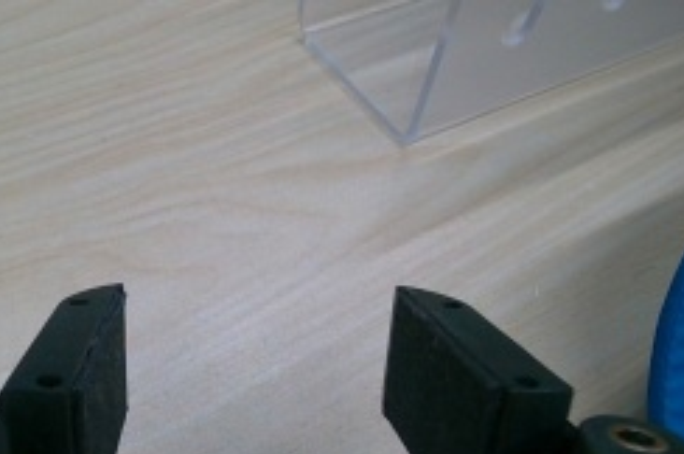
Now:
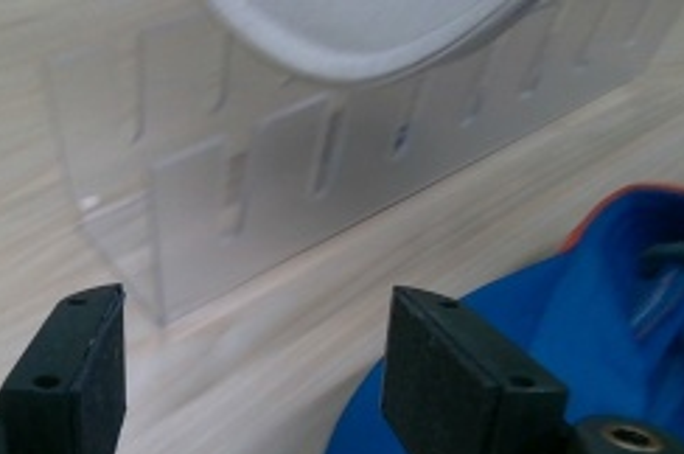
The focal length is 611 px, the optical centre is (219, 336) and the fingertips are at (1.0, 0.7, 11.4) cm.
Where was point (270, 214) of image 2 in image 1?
[560, 28]
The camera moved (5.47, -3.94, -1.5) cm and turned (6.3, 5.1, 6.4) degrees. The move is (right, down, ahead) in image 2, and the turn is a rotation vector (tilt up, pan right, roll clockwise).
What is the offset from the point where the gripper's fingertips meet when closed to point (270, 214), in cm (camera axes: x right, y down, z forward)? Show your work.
Same point in image 1: (560, 28)
Lens distortion: small
Corrected for the turn = (560, 28) rotated by (-6.3, -5.1, -6.4) degrees = (449, 89)
Shift in x = 449 - 270 = 179 px
Pixels from centre = 449 - 219 = 230 px
Depth = (focal length * move right - pixels from centre * move ahead) / shift = (611 * 5.47 - 230 * (-1.5)) / 179 = (3342.17 - (-345)) / 179 = 3687.17 / 179 = 20.6 cm
Right of the camera = (x - centre x) * depth / focal length = (270 - 219) * 20.6 / 611 = 1.7 cm
Down from the camera = (y - centre y) * depth / focal length = (214 - 336) * 20.6 / 611 = -4.1 cm
From the fingertips = (right, down, depth) - fingertips = (1.7, -4.1, 20.6) - (1.0, 0.7, 11.4) = (0.7, -4.8, 9.2) cm
Would closing now pinch that exact spot? no
